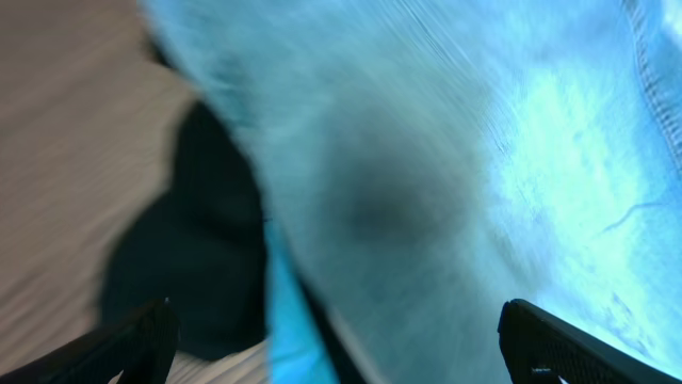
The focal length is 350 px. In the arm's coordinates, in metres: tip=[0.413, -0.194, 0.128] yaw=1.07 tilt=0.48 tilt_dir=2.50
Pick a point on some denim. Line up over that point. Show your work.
Denim: pixel (455, 129)
Going straight down, the gripper lands at: (328, 271)
Gap right in the image ≈ 0.054 m
Gap up in the image ≈ 0.064 m
Image right, in the arm's axes = (cos(yaw), sin(yaw)) = (cos(1.07), sin(1.07)) = (0.480, 0.877)
Image up, in the arm's axes = (-sin(yaw), cos(yaw)) = (-0.877, 0.480)
Move = gap right * image right + gap up * image up = 0.054 * (0.480, 0.877) + 0.064 * (-0.877, 0.480) = (-0.030, 0.078) m
New position = tip + move = (0.413, -0.194) + (-0.030, 0.078) = (0.383, -0.116) m
Distance to move = sqrt((-0.030)^2 + 0.078^2) = 0.084 m
Lined up before the move (within 0.02 m)? 0.084 >= 0.02, so no
